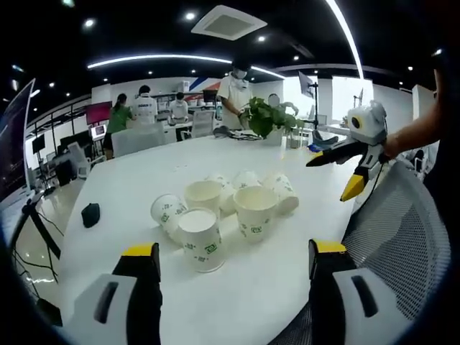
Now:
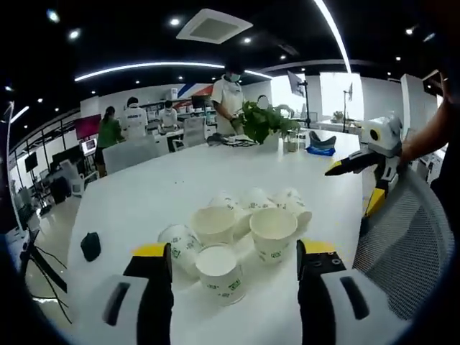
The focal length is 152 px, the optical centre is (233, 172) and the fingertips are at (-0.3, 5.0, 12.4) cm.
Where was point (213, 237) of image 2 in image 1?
[200, 205]
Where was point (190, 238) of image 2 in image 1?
[180, 206]
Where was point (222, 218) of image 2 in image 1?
[210, 188]
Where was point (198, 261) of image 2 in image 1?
[180, 219]
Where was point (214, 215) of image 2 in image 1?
[203, 185]
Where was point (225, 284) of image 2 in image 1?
[201, 244]
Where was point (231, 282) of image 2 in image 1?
[207, 244]
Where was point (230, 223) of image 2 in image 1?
[216, 193]
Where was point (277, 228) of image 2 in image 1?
[258, 203]
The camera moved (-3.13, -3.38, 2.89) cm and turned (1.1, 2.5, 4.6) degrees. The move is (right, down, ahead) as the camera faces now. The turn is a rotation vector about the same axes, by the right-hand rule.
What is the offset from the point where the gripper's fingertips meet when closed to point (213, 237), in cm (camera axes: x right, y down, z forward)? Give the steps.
Match in image 1: (200, 205)
Lens distortion: too large to triangulate
Depth by eye ~ 20.8 cm
Right of the camera ~ -3.0 cm
Down from the camera ~ 9.6 cm
Offset = (right, down, depth) - fingertips = (-3.0, 9.6, 20.8) - (-0.3, 5.0, 12.4) = (-2.7, 4.6, 8.4) cm
Between the fingers? no
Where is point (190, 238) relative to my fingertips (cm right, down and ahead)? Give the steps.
Match in image 1: (180, 206)
Lens distortion: too large to triangulate
Depth by eye ~ 22.7 cm
Right of the camera ~ -7.0 cm
Down from the camera ~ 11.0 cm
Offset = (right, down, depth) - fingertips = (-7.0, 11.0, 22.7) - (-0.3, 5.0, 12.4) = (-6.7, 6.0, 10.3) cm
Between the fingers? no
